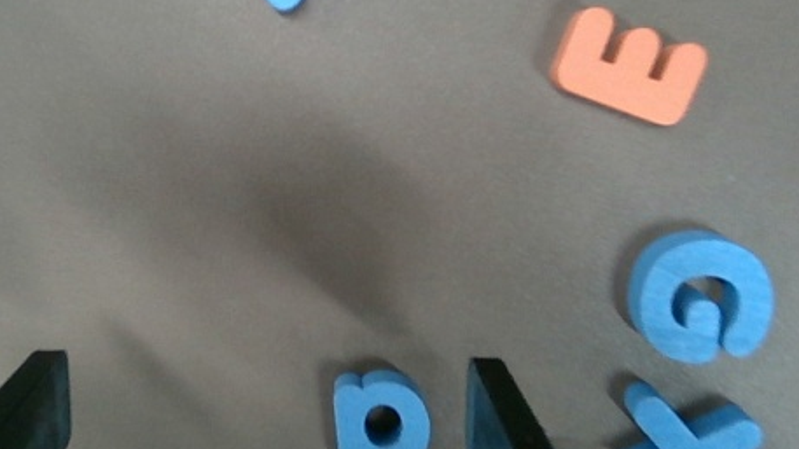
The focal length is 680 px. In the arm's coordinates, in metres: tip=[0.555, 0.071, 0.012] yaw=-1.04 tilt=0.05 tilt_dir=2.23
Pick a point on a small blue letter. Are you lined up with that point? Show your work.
Small blue letter: at (383, 432)
Where the gripper would land: (275, 362)
Error right in the image: about 0.028 m
Error up in the image: about -0.019 m
Image right, in the arm's axes = (cos(yaw), sin(yaw)) = (cos(-1.04), sin(-1.04)) = (0.506, -0.862)
Image up, in the arm's axes = (-sin(yaw), cos(yaw)) = (0.862, 0.506)
Move = error right * image right + error up * image up = 0.028 * (0.506, -0.862) + (-0.019) * (0.862, 0.506) = (-0.002, -0.034) m
Target = tip + move = (0.555, 0.071) + (-0.002, -0.034) = (0.553, 0.037) m
Length of the move = sqrt((-0.002)^2 + (-0.034)^2) = 0.034 m
Lined up (within 0.02 m)? 0.034 >= 0.02, so no
